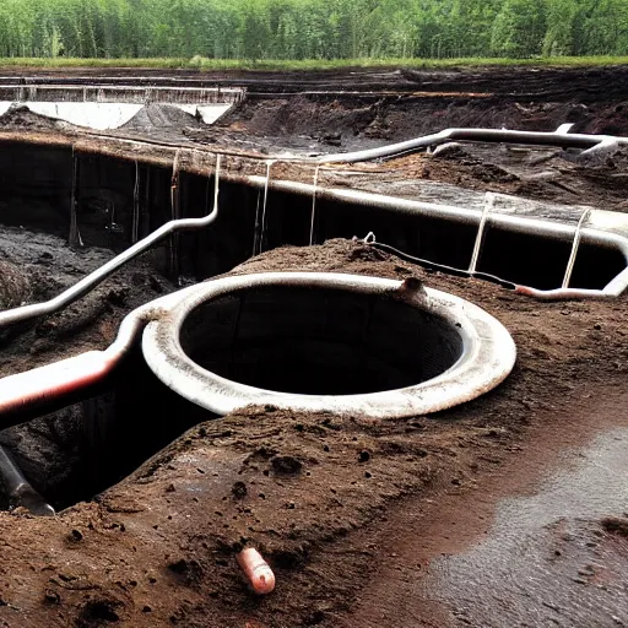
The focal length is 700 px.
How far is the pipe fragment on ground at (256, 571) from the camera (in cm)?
285.2
